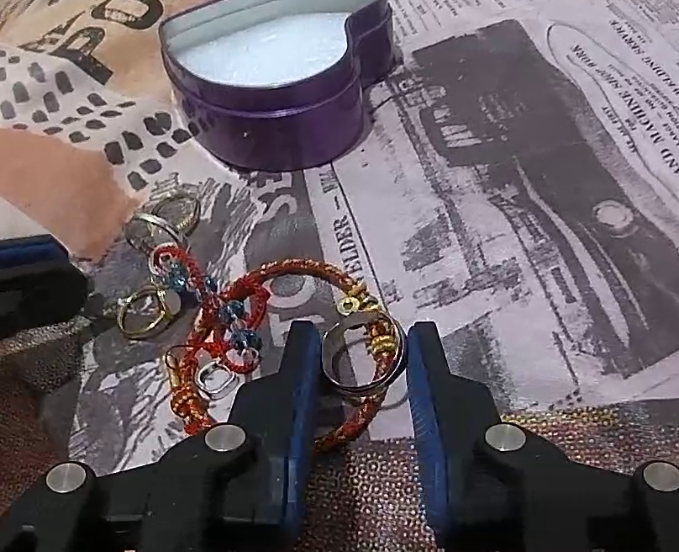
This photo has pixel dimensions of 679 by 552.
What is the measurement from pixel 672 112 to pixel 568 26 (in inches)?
2.78

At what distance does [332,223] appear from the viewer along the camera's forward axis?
0.160 metres

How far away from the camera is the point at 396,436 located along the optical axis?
0.394 ft

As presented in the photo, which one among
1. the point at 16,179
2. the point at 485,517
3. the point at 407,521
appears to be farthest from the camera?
the point at 16,179

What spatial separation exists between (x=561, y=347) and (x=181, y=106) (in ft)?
0.565

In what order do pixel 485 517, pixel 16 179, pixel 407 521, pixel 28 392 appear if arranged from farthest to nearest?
1. pixel 16 179
2. pixel 28 392
3. pixel 407 521
4. pixel 485 517

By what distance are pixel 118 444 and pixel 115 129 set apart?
5.13 inches

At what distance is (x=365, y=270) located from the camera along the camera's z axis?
0.149 m

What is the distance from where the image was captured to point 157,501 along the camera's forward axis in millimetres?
67

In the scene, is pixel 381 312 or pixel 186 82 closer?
pixel 381 312

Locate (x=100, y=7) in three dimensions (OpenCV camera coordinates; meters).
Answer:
(-0.129, -0.138, 0.228)

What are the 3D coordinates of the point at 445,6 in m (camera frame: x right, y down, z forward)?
(0.053, -0.133, 0.230)

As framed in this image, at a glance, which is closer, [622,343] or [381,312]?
[622,343]

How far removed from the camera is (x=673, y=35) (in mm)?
193

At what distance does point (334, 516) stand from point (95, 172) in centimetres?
14.8

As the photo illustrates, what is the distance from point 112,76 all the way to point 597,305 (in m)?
0.226

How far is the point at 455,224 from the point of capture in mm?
152

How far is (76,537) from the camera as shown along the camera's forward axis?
2.32 inches

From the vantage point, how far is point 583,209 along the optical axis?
0.148 m

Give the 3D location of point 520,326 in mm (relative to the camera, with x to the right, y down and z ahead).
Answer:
(47, 14, 130)

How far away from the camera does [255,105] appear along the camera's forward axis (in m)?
0.160

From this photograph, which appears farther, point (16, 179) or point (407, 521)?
point (16, 179)

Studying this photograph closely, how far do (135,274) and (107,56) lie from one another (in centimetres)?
12.5
